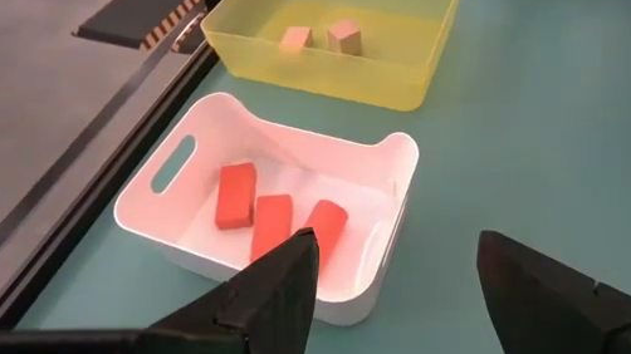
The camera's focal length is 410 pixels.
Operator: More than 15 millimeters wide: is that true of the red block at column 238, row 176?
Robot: Yes.
